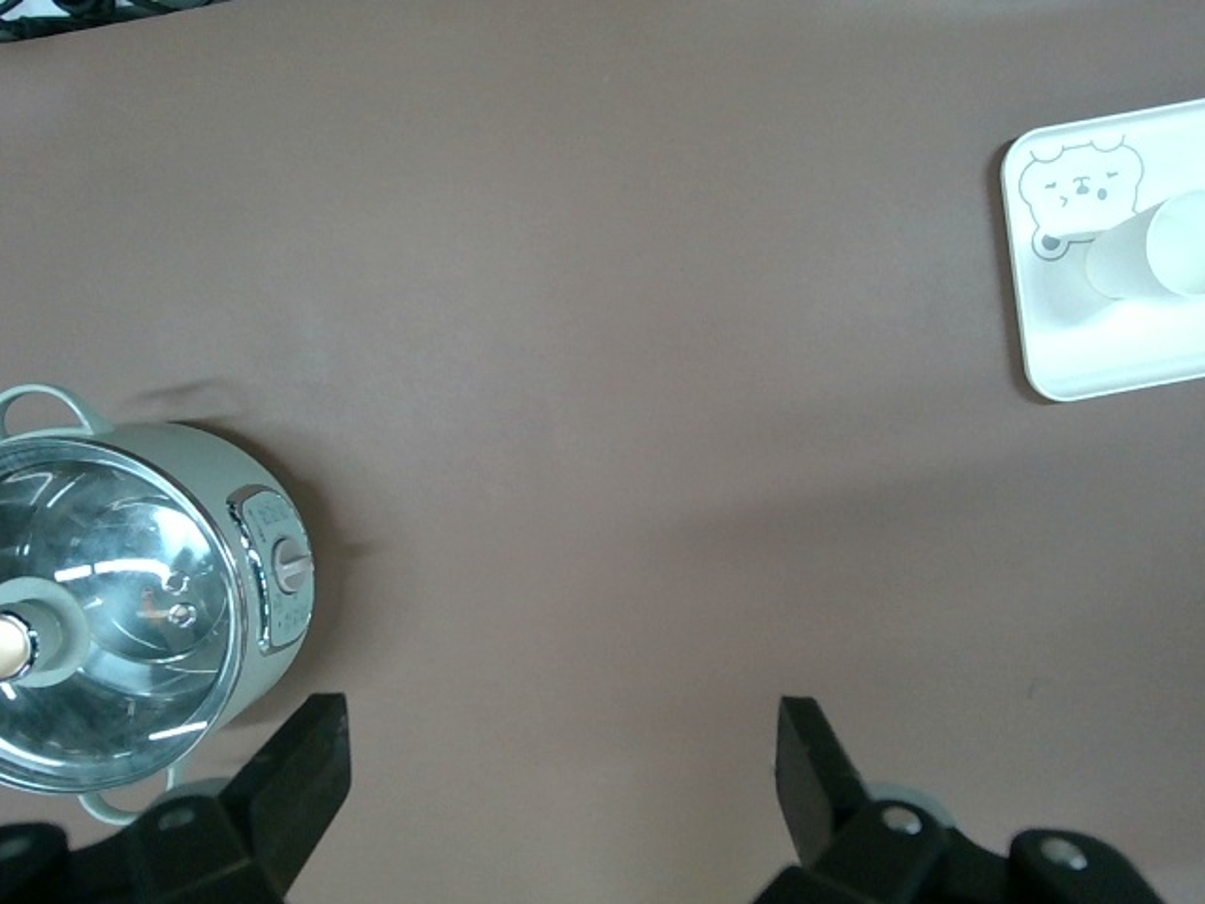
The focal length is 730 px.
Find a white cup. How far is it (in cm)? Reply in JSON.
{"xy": [1153, 255], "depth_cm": 51.2}
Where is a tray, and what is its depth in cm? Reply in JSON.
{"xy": [1077, 177], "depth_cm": 59.2}
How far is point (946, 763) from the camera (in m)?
0.64
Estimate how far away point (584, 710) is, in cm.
62.9
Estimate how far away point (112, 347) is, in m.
0.60
